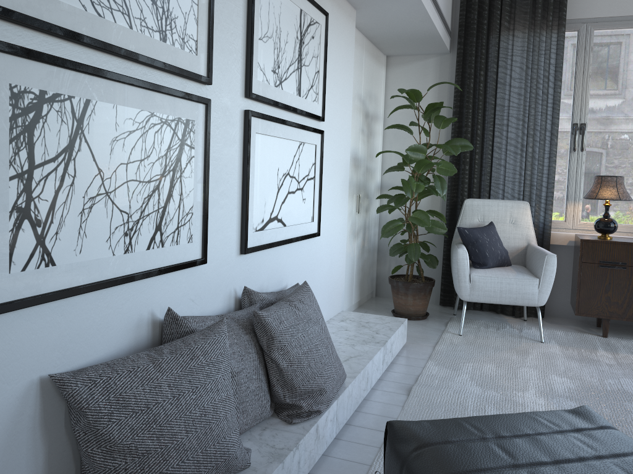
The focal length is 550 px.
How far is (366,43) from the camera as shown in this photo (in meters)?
3.72

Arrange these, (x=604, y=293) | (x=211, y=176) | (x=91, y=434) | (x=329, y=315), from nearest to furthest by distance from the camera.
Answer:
(x=91, y=434) → (x=211, y=176) → (x=329, y=315) → (x=604, y=293)

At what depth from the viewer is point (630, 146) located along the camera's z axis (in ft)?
12.2

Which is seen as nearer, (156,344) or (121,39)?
(121,39)

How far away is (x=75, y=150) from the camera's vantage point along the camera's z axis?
3.99 feet

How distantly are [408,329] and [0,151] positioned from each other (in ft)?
9.12

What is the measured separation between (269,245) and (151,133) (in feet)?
2.75

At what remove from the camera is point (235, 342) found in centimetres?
166

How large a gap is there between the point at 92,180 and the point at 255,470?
85 cm

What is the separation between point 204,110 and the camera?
170cm

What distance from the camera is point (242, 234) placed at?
1.99m

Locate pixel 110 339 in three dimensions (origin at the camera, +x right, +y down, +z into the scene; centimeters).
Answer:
(-52, 32, 138)

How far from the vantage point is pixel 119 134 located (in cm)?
135

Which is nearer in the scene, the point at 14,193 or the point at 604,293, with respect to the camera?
the point at 14,193

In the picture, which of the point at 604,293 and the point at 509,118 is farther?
the point at 509,118

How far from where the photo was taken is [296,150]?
93.9 inches

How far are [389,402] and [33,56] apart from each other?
6.04 feet

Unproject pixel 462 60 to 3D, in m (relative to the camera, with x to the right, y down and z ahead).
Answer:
(1.05, -1.11, 3.94)

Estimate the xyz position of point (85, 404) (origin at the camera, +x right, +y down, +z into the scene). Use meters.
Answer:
(-0.50, 0.41, 1.18)

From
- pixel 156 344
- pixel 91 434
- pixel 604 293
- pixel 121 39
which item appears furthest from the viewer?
pixel 604 293

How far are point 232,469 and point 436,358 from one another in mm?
1716

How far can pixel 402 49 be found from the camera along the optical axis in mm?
4015

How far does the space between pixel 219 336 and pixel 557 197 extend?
3.14 meters
